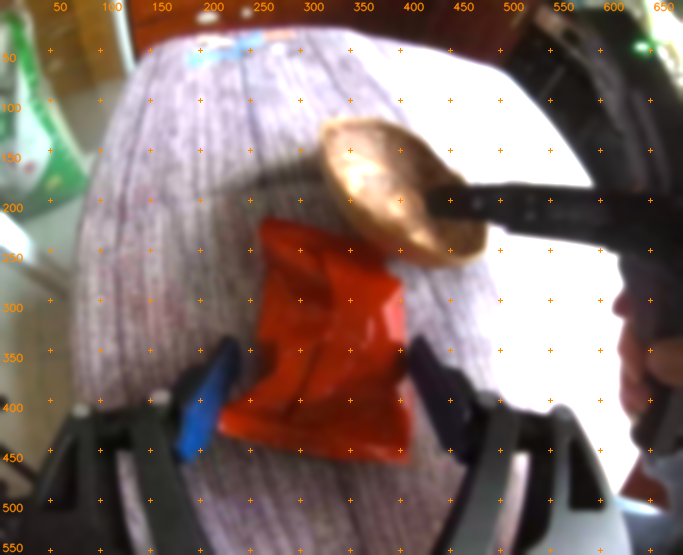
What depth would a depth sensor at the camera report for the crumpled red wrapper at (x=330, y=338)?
10.5 centimeters
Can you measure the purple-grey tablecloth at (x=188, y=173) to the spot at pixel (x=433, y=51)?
39.0 centimeters
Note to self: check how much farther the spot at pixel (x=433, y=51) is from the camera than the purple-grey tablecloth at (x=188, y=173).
16.4 centimeters
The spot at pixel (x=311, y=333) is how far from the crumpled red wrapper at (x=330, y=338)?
0.7 centimeters
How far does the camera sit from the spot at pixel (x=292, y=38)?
23.9 centimeters
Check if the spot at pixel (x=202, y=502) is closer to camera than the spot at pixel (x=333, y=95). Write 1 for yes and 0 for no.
1
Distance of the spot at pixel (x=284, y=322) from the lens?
11.1 centimeters
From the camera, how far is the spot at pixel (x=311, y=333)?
10.6 centimeters
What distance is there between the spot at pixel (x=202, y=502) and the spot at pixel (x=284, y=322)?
9.5 centimeters
